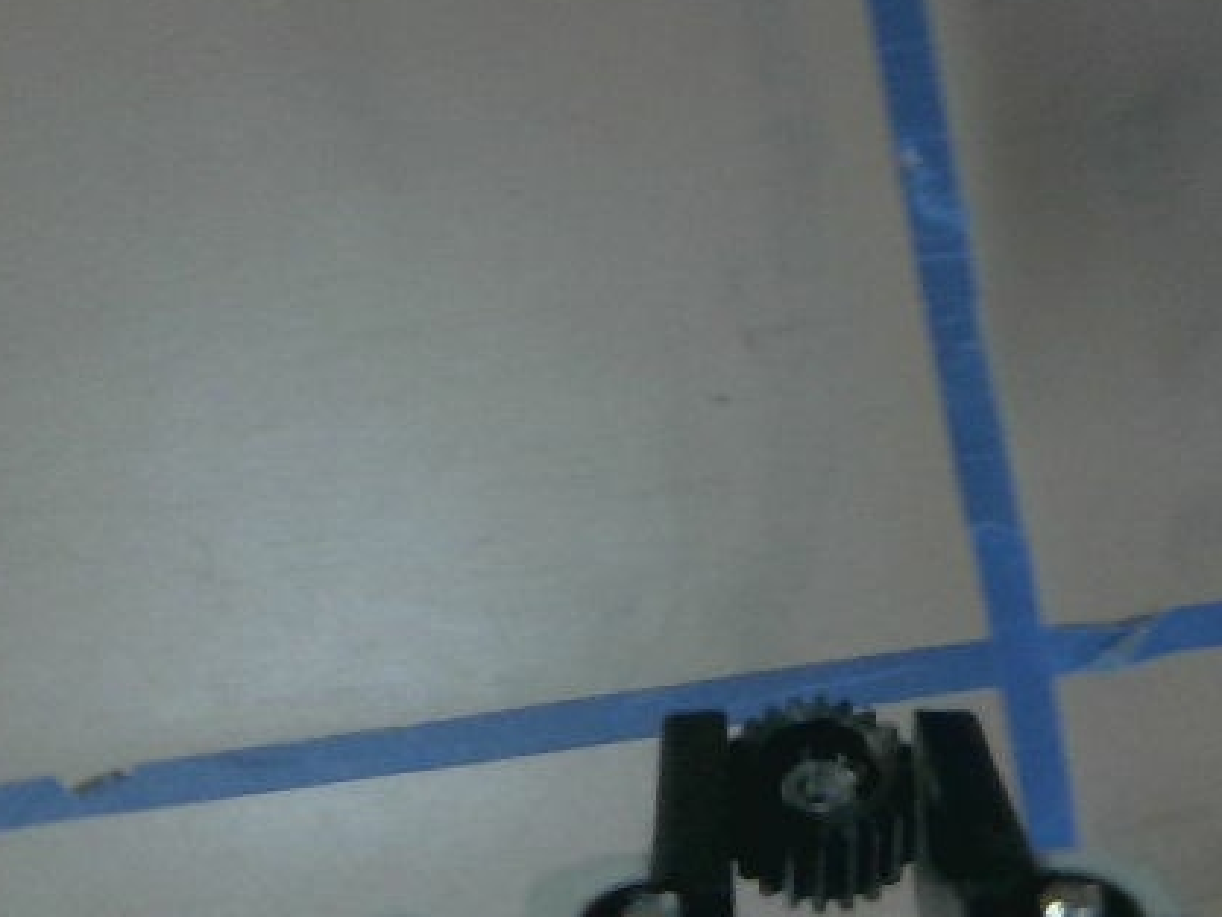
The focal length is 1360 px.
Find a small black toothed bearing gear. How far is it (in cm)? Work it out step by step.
Position in the image: (824, 777)
Edges: (820, 701), (827, 903)
Span in the image = √((827 - 820)² + (903 - 701)²) = 202 px
True span ≈ 2.2 cm
Distance = focal length × true span / span in the image = 1360 × 2.2 / 202 = 14.8 cm
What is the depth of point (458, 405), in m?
0.25
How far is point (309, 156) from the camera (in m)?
0.24
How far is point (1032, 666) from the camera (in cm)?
25.5
